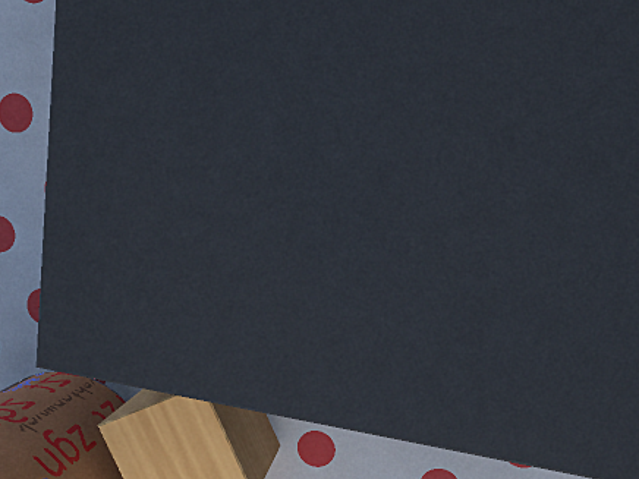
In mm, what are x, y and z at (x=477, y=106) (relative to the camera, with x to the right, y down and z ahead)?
(27, -23, 114)

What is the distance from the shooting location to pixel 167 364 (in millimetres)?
127

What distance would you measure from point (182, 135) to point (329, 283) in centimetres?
3.9

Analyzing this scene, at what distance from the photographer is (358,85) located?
116mm

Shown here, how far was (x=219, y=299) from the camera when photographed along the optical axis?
12.4cm

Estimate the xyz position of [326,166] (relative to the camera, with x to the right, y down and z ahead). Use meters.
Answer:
(0.001, -0.013, 0.119)

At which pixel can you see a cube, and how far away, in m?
(188, 454), 0.173 m

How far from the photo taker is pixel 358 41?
0.379 ft

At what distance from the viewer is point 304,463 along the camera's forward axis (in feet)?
0.67

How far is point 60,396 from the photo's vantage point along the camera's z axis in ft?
0.63

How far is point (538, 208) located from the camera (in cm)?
11.4

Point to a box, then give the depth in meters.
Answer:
[421, 188], 0.117 meters

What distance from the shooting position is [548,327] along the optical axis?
0.12 m
